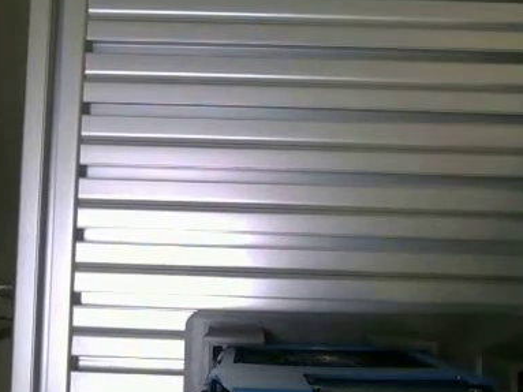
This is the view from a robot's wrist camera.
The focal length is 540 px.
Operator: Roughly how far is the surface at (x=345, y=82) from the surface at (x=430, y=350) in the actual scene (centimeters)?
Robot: roughly 16.8 cm
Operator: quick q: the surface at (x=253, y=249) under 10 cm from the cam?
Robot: no
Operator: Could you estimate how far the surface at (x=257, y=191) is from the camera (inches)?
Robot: I'd estimate 13.2 in.
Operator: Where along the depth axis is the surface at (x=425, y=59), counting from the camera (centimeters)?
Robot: Somewhere near 34.6 cm.
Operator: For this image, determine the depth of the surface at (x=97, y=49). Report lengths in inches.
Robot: The depth is 13.8 in.
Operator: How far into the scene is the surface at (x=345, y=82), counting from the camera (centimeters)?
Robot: I'd say 34.4 cm.
